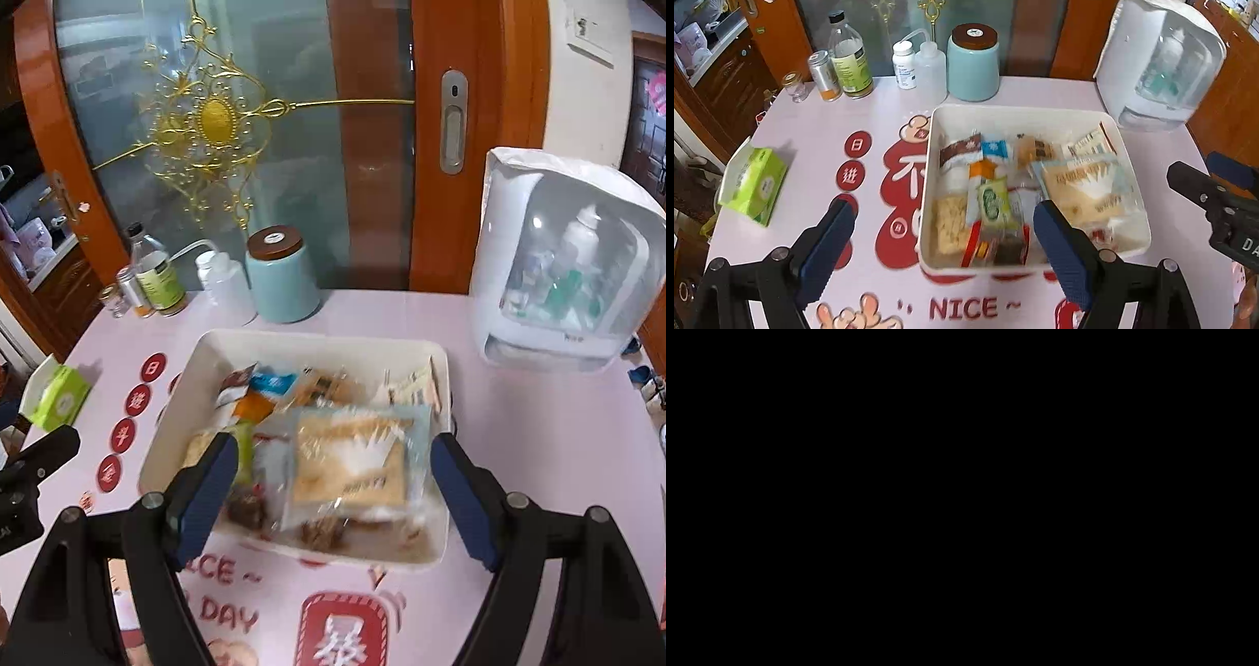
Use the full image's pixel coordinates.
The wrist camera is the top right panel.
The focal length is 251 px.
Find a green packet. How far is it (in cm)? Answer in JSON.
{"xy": [993, 200], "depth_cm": 31.3}
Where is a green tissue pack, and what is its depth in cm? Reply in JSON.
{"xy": [754, 181], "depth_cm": 32.9}
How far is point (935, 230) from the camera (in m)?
0.317
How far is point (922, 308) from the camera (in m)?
0.278
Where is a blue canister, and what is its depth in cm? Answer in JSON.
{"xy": [973, 61], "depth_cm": 43.5}
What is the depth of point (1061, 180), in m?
0.302
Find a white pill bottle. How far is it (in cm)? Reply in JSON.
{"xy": [904, 64], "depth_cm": 48.9}
